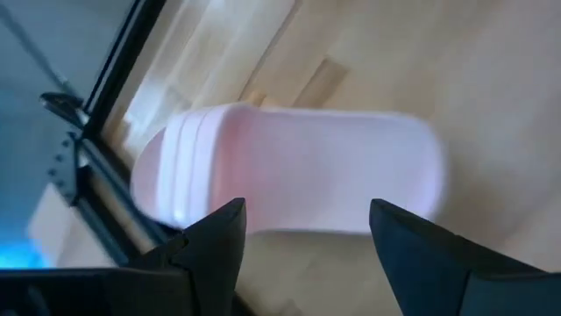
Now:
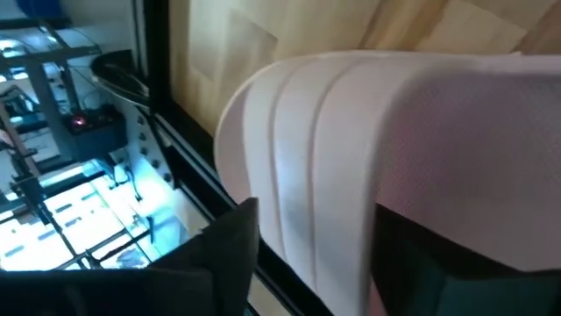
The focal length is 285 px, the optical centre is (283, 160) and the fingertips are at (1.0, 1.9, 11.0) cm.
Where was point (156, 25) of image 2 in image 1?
[112, 84]
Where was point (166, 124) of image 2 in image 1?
[92, 146]
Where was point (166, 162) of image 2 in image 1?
[76, 179]
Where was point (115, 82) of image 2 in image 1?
[60, 107]
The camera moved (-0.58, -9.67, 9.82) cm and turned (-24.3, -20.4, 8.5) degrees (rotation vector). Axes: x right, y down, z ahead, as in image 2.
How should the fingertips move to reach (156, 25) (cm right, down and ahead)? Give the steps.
Same point in image 1: (112, 84)
Lens distortion: small
Without the rotation = (112, 84) rotated by (24.3, 20.4, -8.5) degrees = (193, -24)
Parallax in y = -24 - 25 = -49 px
Pixels from centre = -24 - 160 = -184 px
Depth = (focal length * move down - pixels from centre * move ahead) / parallax = (285 * (-9.67) - (-184) * 9.82) / (-49) = (-2755.95 - (-1806.88)) / (-49) = -949.07 / (-49) = 19.4 cm
Right of the camera = (x - centre x) * depth / focal length = (156 - 283) * 19.4 / 285 = -8.6 cm
Down from the camera = (y - centre y) * depth / focal length = (25 - 160) * 19.4 / 285 = -9.2 cm
From the fingertips = (right, down, depth) - fingertips = (-8.6, -9.2, 19.4) - (1.0, 1.9, 11.0) = (-9.6, -11.1, 8.4) cm
Would closing now pinch that exact spot? no
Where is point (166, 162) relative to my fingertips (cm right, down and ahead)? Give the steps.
Same point in image 1: (76, 179)
Lens distortion: small
Without the rotation = (76, 179) rotated by (24.3, 20.4, -8.5) degrees = (195, 81)
Parallax in y = 81 - 162 = -81 px
Pixels from centre = 81 - 160 = -79 px
Depth = (focal length * move down - pixels from centre * move ahead) / parallax = (285 * (-9.67) - (-79) * 9.82) / (-81) = (-2755.95 - (-775.78)) / (-81) = -1980.17 / (-81) = 24.4 cm
Right of the camera = (x - centre x) * depth / focal length = (166 - 283) * 24.4 / 285 = -10.0 cm
Down from the camera = (y - centre y) * depth / focal length = (162 - 160) * 24.4 / 285 = 0.2 cm
From the fingertips = (right, down, depth) - fingertips = (-10.0, 0.2, 24.4) - (1.0, 1.9, 11.0) = (-11.0, -1.7, 13.4) cm
Would closing now pinch that exact spot? no
